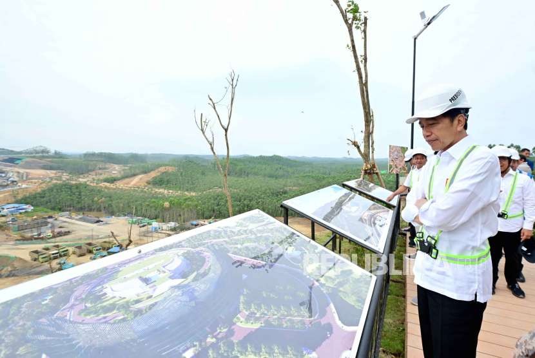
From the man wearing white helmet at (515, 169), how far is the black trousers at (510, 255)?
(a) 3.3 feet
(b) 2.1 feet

a

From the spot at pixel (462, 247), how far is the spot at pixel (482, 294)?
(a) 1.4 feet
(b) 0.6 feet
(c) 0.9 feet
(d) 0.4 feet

c

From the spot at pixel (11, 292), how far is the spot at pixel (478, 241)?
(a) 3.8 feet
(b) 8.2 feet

b

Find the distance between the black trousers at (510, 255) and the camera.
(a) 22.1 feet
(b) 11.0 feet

b

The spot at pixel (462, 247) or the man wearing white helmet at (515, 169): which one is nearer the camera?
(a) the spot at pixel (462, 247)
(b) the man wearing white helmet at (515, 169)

a

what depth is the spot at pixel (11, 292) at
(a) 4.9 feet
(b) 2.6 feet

a

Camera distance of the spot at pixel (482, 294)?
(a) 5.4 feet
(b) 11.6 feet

a

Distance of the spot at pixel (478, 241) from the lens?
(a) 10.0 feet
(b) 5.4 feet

b

